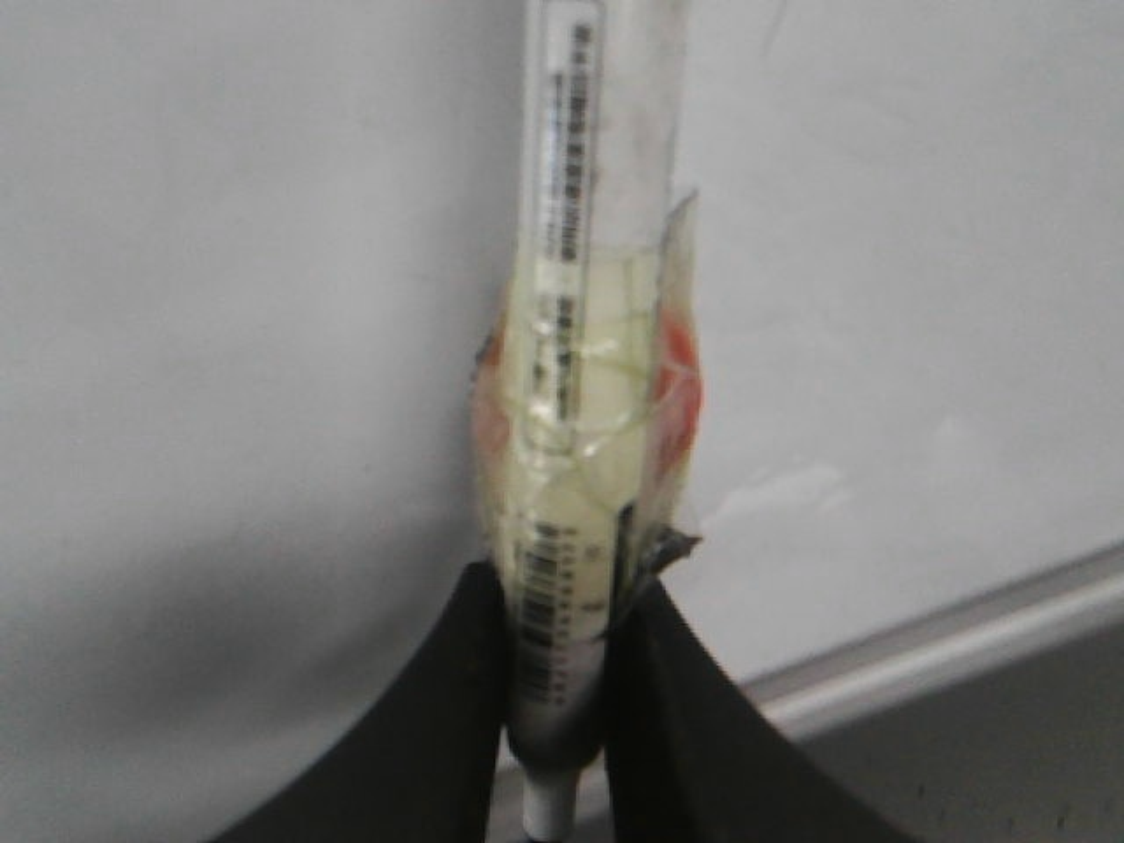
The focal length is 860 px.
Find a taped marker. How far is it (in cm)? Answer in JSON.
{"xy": [589, 441], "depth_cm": 8.8}
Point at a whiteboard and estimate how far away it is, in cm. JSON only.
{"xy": [230, 317], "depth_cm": 12.3}
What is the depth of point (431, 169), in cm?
11.7
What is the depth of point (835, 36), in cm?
12.2
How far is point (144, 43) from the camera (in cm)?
10.6
